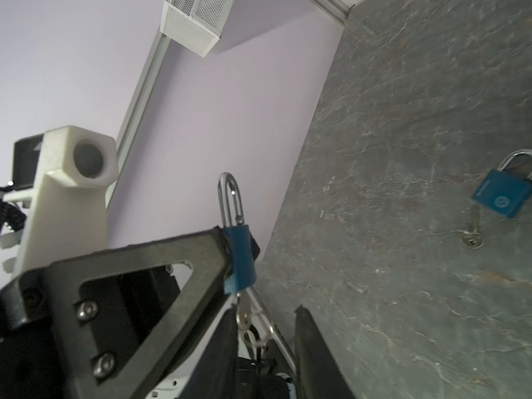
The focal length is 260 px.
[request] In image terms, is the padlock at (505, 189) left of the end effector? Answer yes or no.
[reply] no
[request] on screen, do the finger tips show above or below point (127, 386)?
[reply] above
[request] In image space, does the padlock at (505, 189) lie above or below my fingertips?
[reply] above
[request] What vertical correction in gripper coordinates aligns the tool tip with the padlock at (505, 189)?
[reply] down 3.8 cm
